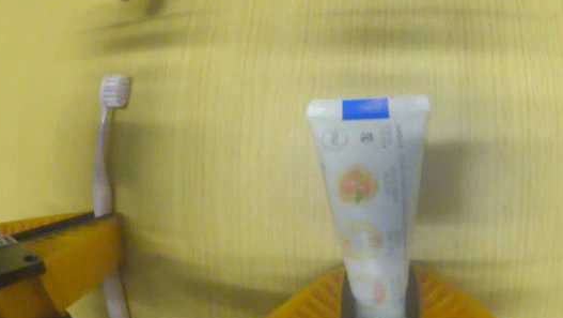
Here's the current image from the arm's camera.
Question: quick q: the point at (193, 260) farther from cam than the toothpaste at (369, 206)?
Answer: yes

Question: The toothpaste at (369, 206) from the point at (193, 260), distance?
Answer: 10.5 centimeters

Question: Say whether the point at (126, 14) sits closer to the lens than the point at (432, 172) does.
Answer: no

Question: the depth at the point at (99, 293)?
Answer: 19.2 centimeters

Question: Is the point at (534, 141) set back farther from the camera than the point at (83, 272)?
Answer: no

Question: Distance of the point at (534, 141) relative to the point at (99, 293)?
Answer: 26.5 centimeters

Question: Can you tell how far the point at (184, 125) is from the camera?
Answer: 17.6 centimeters

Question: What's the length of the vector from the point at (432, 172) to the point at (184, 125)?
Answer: 12.2 centimeters

